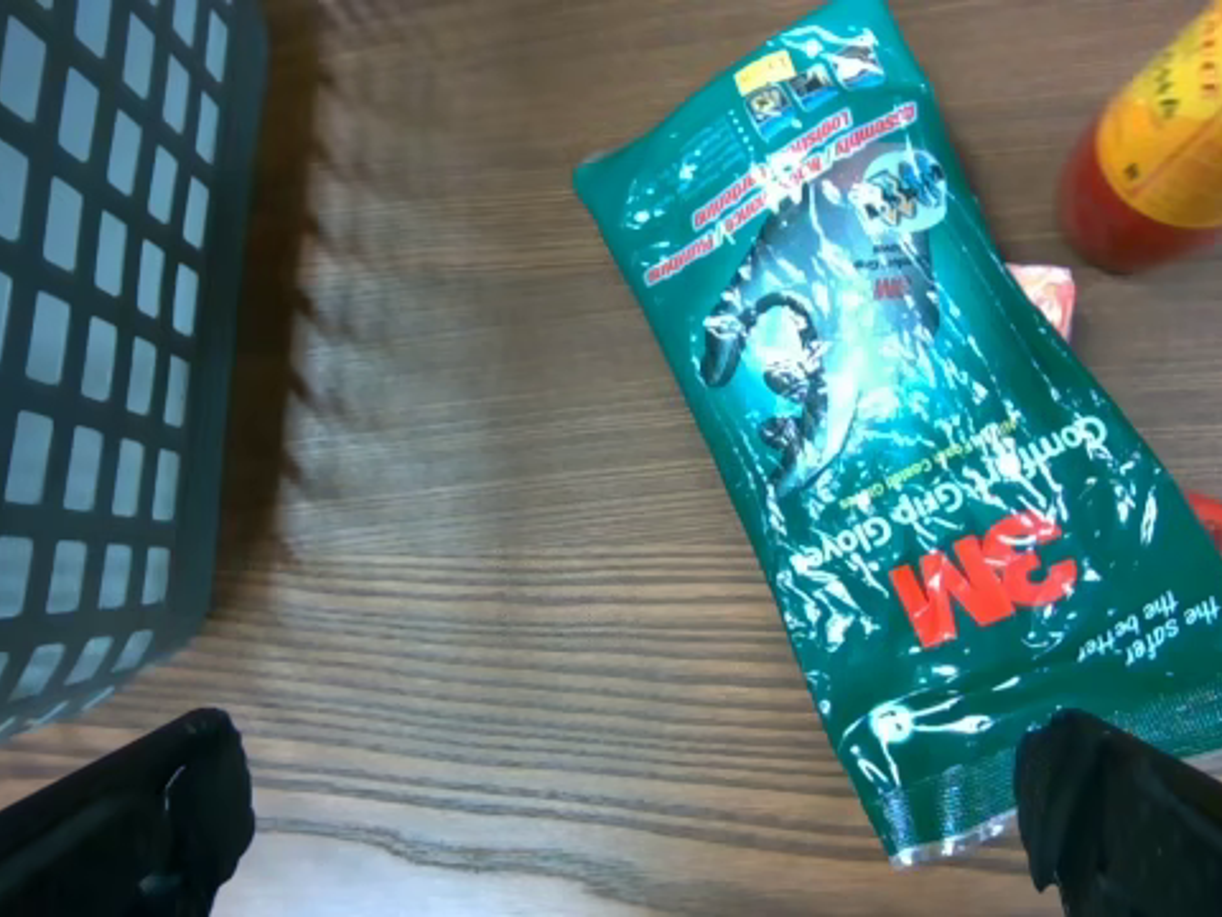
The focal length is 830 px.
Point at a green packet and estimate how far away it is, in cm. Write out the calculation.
Location: (1004, 584)
Edges: (762, 560), (1077, 362)
Size in pixels = √((1077 - 762)² + (560 - 362)²) = 372 px
True size ≈ 12.6 cm
Distance from the camera = focal length · true size / size in pixels = 830 · 12.6 / 372 = 28.1 cm
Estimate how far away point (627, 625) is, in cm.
32.9
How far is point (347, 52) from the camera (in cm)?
38.8
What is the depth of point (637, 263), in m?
0.336
